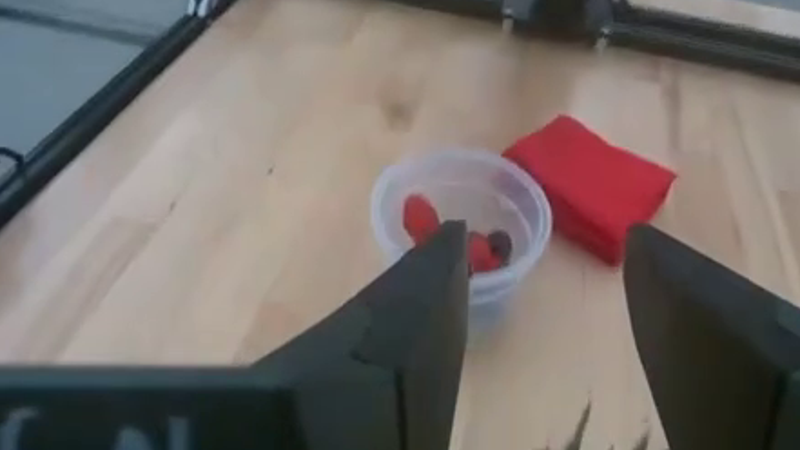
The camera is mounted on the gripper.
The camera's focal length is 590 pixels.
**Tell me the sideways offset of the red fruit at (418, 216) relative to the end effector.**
5.5 cm to the left

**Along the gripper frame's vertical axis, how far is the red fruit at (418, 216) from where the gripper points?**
10.8 cm down

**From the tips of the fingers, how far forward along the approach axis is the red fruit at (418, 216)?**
24.8 cm

